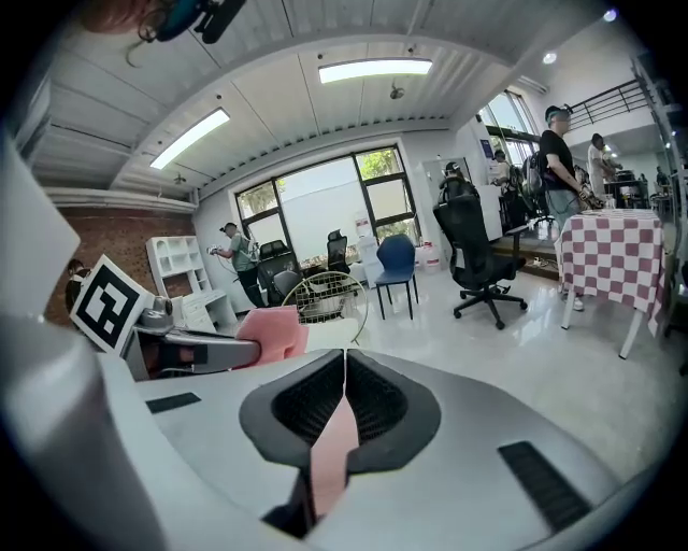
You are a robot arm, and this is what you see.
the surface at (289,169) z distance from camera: 277.4cm
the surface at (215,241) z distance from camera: 283.2cm
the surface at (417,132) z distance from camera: 243.2cm
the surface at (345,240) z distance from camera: 256.4cm
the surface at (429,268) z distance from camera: 242.7cm
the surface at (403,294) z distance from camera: 208.0cm
